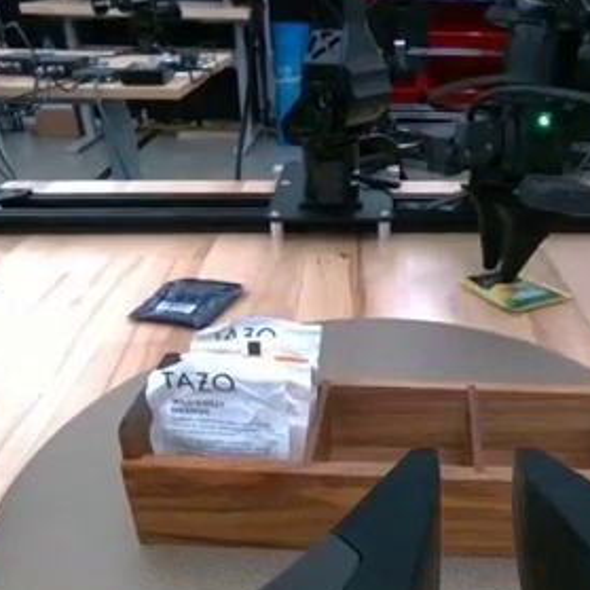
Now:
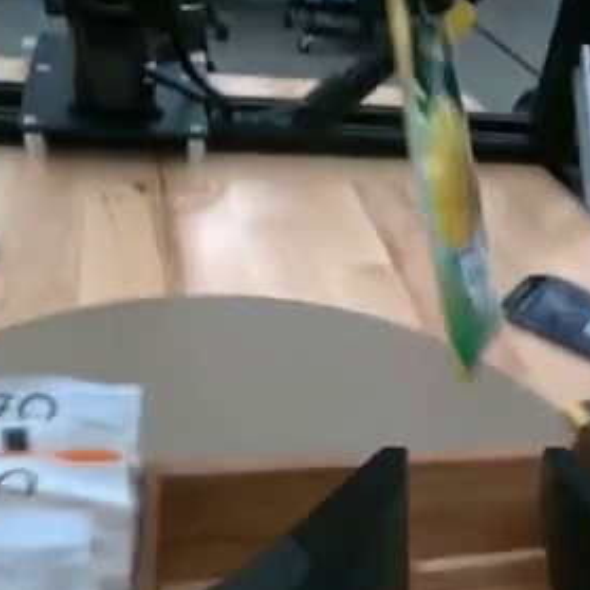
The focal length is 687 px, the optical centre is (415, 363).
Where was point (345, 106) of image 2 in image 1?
[500, 195]
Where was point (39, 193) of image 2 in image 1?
[277, 258]
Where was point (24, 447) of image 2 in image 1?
[258, 352]
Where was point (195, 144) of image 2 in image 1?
[383, 225]
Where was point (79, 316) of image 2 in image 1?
hidden
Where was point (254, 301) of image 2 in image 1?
[413, 322]
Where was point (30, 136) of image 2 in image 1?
[274, 224]
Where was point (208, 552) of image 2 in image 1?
[357, 446]
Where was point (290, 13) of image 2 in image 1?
hidden
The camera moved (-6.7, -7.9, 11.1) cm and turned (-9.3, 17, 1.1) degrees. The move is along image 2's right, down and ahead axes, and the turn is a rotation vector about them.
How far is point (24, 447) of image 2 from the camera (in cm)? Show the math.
In image 1: (258, 352)
Lens distortion: small
With the camera's turn undone = (258, 352) rotated by (9.3, -17, -1.1) degrees = (14, 235)
Shift in y = 235 - 447 = -212 px
Pixels from centre = 235 - 363 = -128 px
Depth = (focal length * move down - pixels from centre * move ahead) / shift = (687 * (-7.9) - (-128) * 11.1) / (-212) = (-5427.3 - (-1420.8)) / (-212) = -4006.5 / (-212) = 18.9 cm
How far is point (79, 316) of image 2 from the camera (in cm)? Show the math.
In image 1: hidden, so can't triangulate
Depth ~ 34.8 cm
